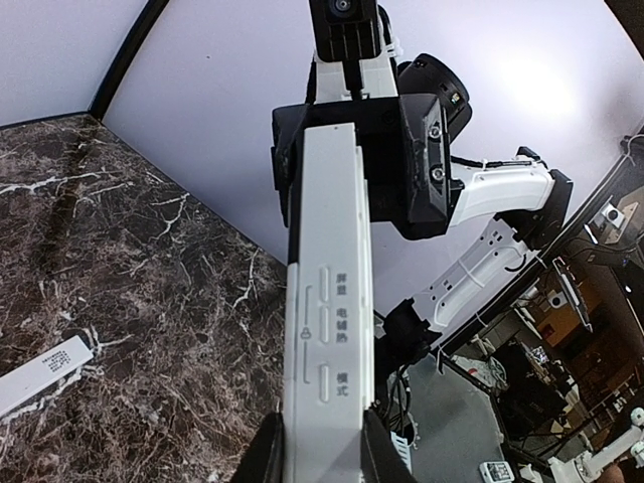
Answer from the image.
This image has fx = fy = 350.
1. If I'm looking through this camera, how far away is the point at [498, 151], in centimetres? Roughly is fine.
63 centimetres
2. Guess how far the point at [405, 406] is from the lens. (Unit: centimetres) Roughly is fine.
56 centimetres
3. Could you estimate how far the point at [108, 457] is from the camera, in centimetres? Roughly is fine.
22 centimetres
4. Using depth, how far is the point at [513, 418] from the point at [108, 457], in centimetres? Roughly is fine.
361 centimetres
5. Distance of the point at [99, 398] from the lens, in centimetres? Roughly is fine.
25 centimetres
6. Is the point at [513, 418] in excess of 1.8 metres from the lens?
yes
